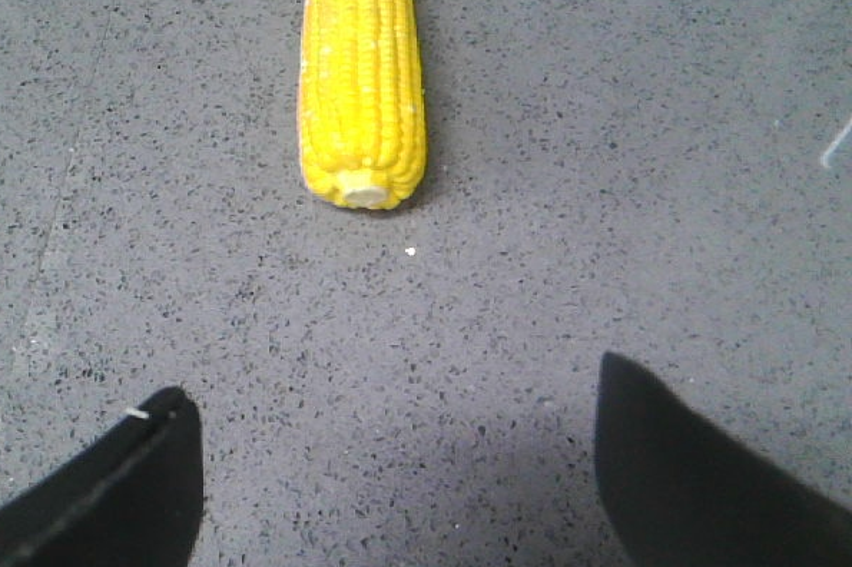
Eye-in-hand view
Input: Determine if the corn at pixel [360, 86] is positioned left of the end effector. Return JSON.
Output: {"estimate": true}
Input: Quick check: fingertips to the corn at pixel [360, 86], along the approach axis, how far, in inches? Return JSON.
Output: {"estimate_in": 7.0}
